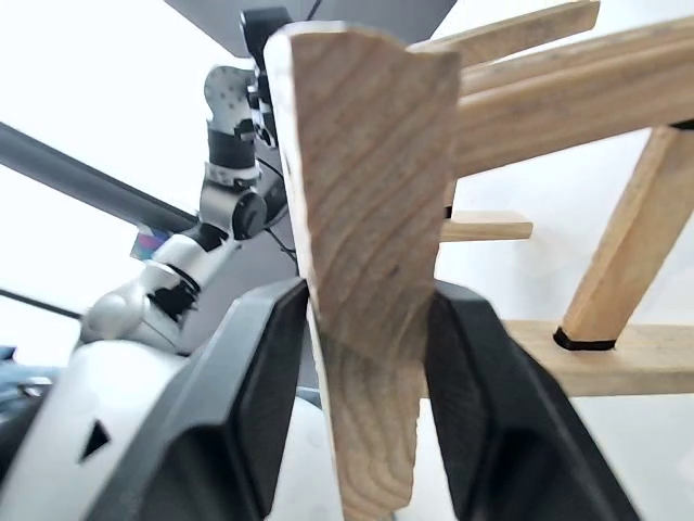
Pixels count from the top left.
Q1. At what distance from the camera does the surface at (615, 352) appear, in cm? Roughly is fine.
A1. 13 cm

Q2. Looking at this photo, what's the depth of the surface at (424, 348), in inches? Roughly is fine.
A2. 3 in

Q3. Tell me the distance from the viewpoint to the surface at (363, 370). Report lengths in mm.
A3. 90 mm

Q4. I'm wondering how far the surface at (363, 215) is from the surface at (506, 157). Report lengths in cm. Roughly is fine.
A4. 4 cm

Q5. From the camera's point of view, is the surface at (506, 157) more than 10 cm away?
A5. No

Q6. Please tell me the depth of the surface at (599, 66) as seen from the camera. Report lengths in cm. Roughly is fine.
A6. 7 cm

